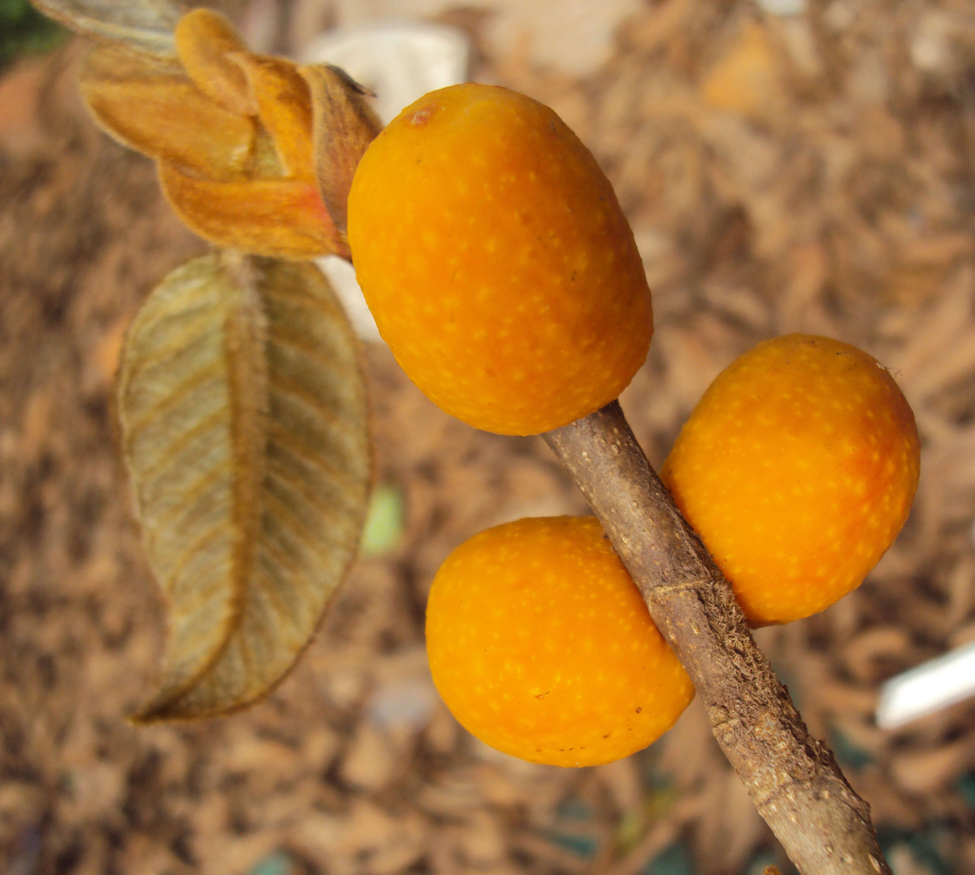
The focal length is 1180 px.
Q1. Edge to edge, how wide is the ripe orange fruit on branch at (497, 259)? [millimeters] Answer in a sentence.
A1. The physical width of the ripe orange fruit on branch at (497, 259) comes out to 14 millimeters.

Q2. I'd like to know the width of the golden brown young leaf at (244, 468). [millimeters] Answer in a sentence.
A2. The real width of the golden brown young leaf at (244, 468) is roughly 16 millimeters.

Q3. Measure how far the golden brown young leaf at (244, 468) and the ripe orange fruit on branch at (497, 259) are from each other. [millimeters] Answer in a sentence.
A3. A straight line from the golden brown young leaf at (244, 468) to the ripe orange fruit on branch at (497, 259) would be 27 millimeters long.

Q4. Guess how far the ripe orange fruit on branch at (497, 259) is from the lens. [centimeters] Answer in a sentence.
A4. In this image, the depth of the ripe orange fruit on branch at (497, 259) is roughly 6.1 centimeters.

